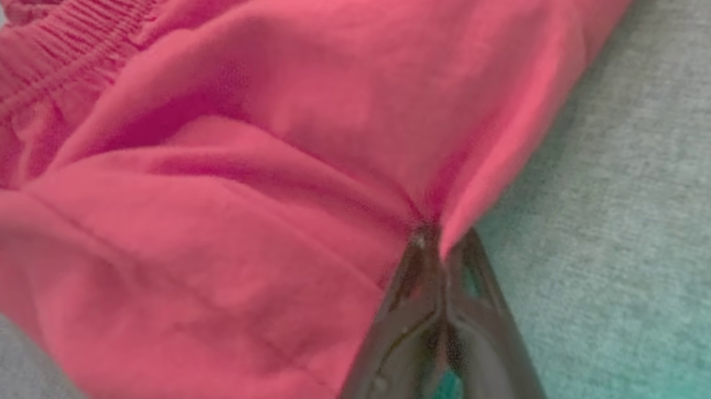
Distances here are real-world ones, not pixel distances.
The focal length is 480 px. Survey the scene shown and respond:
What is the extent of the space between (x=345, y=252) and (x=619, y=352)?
0.182ft

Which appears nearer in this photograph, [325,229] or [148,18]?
[325,229]

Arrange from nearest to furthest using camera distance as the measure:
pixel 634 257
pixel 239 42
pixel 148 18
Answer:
1. pixel 634 257
2. pixel 239 42
3. pixel 148 18

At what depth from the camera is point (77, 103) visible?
0.143m

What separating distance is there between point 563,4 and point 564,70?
0.043ft

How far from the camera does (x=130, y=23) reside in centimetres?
14.1

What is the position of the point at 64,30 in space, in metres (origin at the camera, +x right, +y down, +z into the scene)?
(-0.078, -0.046, 0.143)

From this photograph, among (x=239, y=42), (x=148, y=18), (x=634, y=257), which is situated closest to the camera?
(x=634, y=257)

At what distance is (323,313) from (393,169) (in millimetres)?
31

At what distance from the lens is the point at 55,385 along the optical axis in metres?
0.153

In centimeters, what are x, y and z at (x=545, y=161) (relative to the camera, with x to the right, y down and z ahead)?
(4.2, -0.9, 10.2)

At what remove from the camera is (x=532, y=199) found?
100mm

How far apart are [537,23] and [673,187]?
0.042 meters

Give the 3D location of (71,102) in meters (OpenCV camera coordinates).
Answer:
(-0.076, -0.026, 0.144)

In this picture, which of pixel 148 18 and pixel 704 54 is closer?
pixel 704 54

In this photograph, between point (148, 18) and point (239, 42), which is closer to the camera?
point (239, 42)

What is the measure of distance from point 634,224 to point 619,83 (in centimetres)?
3.5

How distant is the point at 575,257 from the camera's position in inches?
3.56

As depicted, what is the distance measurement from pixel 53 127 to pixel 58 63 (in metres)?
0.018

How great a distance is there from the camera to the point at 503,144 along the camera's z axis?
87 millimetres

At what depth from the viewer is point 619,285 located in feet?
0.275

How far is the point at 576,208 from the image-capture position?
94 mm

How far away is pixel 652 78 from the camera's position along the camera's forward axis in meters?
0.098
